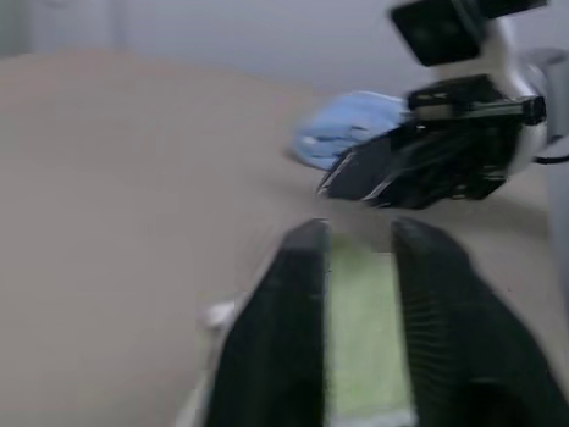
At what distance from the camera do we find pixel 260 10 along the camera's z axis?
2.677 feet

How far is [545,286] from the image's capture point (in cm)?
32.2

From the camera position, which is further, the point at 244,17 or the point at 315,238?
the point at 244,17

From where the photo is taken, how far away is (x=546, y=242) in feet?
1.243

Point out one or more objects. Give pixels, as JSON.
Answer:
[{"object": "towel", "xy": [362, 330]}]

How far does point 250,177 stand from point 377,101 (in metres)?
0.194

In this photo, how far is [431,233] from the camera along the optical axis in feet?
0.290

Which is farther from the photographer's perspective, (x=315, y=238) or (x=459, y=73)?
(x=459, y=73)

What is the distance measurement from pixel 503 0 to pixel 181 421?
0.259m

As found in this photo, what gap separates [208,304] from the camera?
0.942 feet

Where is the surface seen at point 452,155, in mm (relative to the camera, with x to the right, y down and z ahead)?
(96, -33, 269)

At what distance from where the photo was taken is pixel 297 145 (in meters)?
0.509

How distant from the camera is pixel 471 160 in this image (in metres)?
0.274

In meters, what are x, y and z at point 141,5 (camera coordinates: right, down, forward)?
(-0.258, -0.376, 0.865)

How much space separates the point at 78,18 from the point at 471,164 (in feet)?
2.864

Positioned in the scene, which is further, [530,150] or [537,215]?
[537,215]

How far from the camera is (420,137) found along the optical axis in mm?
279
